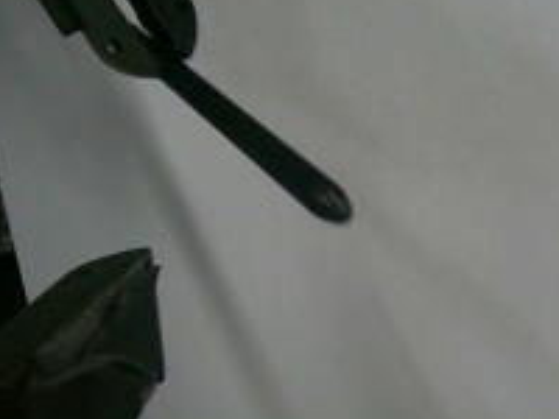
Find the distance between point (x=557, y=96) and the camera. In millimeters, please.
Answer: Roughly 216 millimeters from the viewpoint.
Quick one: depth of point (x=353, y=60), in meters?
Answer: Approximately 0.237 meters.
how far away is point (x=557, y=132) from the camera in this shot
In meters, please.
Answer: I'd estimate 0.209 meters.
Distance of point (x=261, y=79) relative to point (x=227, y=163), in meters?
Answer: It's about 0.038 meters.
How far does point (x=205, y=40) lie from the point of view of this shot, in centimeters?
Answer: That's 25.1 centimeters.
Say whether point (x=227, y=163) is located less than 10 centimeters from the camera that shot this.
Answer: nope
